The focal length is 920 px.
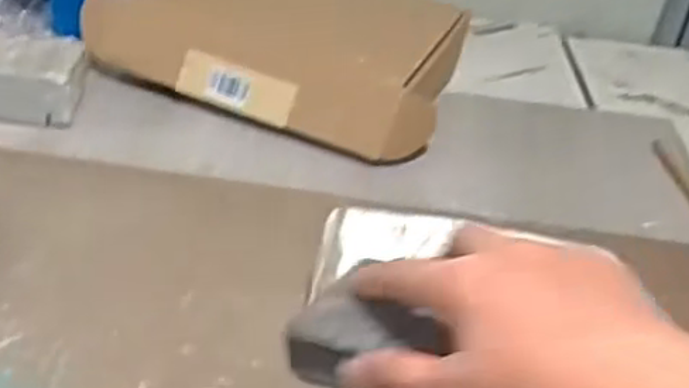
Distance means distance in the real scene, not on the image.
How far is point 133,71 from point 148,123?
87mm

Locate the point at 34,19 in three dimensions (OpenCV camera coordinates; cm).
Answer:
(-42.1, -23.9, 122.1)

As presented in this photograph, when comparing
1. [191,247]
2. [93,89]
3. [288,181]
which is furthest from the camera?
[93,89]

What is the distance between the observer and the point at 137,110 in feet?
3.49

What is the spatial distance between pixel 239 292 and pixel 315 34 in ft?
1.25

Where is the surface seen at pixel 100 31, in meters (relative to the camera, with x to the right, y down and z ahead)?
(-0.299, -0.200, 1.111)

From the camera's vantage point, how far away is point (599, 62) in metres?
1.44

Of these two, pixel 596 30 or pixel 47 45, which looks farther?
pixel 596 30

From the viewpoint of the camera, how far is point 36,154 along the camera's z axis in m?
0.98

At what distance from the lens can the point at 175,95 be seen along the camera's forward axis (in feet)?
3.58

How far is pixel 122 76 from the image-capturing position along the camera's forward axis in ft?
3.62

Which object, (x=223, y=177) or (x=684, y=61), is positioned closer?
(x=223, y=177)

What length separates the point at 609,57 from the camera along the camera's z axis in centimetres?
145.9

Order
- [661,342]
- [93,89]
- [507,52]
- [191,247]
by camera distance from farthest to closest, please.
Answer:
[507,52] > [93,89] > [191,247] > [661,342]

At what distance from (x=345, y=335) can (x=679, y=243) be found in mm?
701

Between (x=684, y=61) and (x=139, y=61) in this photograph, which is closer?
(x=139, y=61)

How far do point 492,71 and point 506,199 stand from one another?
1.199 feet

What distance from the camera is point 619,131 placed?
1218mm

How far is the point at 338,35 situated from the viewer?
41.69 inches

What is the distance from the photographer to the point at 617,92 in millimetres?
1339

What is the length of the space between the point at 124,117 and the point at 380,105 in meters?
0.29

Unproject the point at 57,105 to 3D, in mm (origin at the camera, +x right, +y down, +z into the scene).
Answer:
(-315, -98, 982)

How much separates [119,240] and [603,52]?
0.90 m
